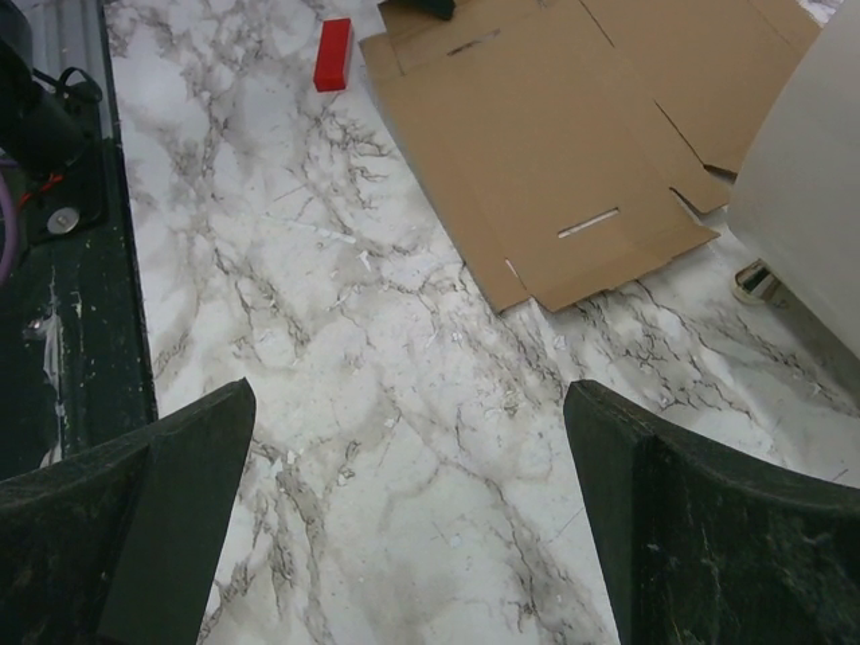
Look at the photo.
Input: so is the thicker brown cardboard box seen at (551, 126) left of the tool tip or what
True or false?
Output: False
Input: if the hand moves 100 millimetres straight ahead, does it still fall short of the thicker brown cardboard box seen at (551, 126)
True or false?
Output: True
